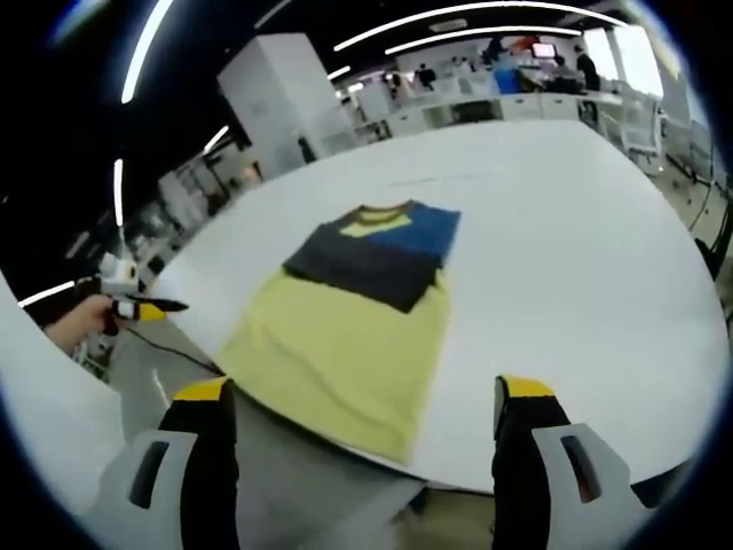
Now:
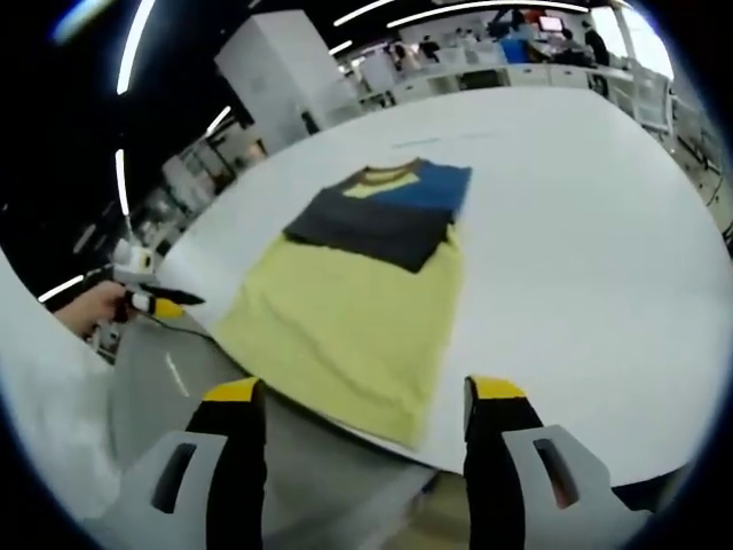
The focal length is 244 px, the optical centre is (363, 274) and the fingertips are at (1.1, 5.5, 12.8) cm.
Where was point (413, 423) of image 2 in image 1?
[403, 442]
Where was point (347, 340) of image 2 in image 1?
[344, 371]
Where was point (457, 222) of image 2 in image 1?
[445, 267]
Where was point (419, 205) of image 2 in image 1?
[411, 248]
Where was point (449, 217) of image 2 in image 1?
[438, 262]
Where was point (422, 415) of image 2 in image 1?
[412, 435]
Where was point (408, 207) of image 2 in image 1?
[401, 250]
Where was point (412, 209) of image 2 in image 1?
[405, 251]
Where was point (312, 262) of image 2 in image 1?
[310, 298]
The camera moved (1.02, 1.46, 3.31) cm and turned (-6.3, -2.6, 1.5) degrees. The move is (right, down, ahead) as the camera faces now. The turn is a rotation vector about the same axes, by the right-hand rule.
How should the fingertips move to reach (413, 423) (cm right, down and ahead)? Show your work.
Same point in image 1: (403, 442)
Lens distortion: too large to triangulate
Depth by eye ≈ 15.9 cm
Right of the camera ≈ 3.8 cm
Down from the camera ≈ 11.4 cm
Offset = (right, down, depth) - fingertips = (3.8, 11.4, 15.9) - (1.1, 5.5, 12.8) = (2.7, 5.9, 3.1) cm
Would the fingertips close on that exact spot? no
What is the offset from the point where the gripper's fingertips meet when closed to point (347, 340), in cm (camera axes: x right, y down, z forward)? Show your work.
Same point in image 1: (344, 371)
Lens distortion: too large to triangulate
Depth by eye ≈ 24.0 cm
Right of the camera ≈ -1.6 cm
Down from the camera ≈ 6.7 cm
Offset = (right, down, depth) - fingertips = (-1.6, 6.7, 24.0) - (1.1, 5.5, 12.8) = (-2.7, 1.2, 11.2) cm
Would the fingertips close on that exact spot? no
